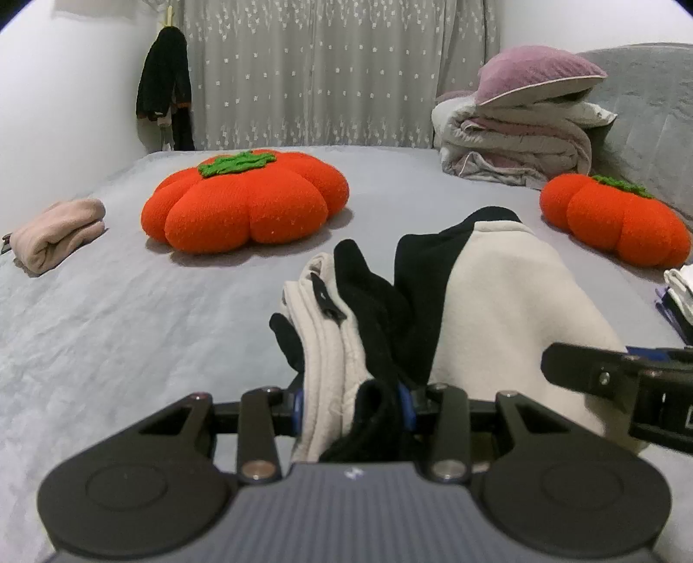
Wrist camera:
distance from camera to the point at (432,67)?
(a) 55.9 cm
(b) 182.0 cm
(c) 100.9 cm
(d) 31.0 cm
b

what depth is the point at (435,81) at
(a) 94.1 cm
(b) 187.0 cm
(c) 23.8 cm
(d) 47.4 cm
b

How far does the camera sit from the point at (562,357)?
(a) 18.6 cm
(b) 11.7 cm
b

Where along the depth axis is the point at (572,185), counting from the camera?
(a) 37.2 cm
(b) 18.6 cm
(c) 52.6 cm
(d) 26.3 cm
c

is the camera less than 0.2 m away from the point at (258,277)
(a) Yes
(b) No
b

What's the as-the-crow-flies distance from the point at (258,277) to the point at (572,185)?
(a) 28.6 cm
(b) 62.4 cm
b

